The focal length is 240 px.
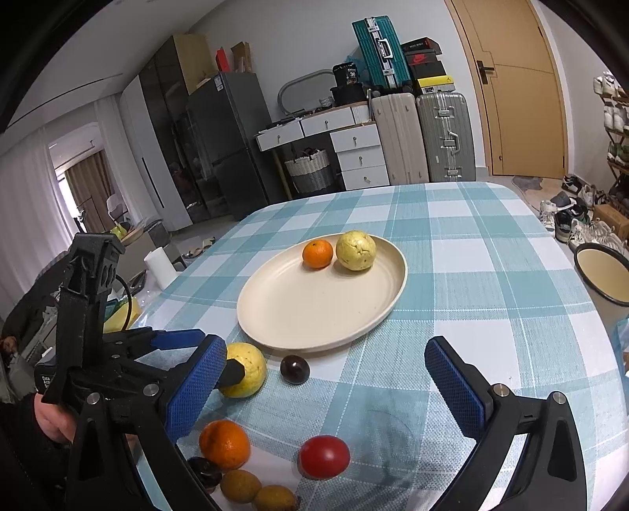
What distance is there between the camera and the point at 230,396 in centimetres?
16.7

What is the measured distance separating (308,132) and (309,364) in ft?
5.729

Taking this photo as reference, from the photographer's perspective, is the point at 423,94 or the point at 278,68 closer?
the point at 423,94

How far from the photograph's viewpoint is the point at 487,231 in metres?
0.286

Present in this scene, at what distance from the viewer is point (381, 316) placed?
0.190 metres

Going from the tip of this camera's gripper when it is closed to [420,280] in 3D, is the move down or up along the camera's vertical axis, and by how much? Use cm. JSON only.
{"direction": "up", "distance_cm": 2.8}

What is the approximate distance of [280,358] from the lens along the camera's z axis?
21.8 centimetres

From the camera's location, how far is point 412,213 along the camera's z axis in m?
0.392

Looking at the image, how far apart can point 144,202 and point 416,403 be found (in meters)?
3.716

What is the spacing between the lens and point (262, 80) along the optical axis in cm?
171.5

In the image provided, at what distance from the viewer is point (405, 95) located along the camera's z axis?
118.9 cm

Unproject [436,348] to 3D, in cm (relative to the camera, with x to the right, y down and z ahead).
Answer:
(5.0, 3.4, 9.7)

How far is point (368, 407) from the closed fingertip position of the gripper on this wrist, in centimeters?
7.4

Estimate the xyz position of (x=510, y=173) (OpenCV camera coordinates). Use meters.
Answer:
(1.656, -0.884, 1.564)

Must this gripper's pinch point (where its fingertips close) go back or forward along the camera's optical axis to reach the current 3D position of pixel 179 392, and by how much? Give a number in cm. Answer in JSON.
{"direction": "back", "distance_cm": 6.5}

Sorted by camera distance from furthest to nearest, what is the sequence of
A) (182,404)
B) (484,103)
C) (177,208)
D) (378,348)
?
(177,208), (484,103), (378,348), (182,404)

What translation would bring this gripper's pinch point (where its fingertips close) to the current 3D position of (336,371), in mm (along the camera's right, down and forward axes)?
(8, 46, 61)

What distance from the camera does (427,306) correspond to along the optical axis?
0.716ft

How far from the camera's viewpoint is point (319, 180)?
178.5 centimetres

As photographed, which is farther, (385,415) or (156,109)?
(156,109)

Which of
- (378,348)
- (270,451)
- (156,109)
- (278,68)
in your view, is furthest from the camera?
(156,109)

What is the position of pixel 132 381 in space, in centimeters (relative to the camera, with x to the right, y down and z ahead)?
(-10.9, 6.1, 9.3)

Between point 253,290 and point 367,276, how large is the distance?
14.1cm

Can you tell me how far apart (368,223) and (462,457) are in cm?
36.1

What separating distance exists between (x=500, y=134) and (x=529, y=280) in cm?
211.0

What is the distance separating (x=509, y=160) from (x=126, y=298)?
262.1 centimetres

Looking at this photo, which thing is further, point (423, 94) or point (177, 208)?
point (177, 208)
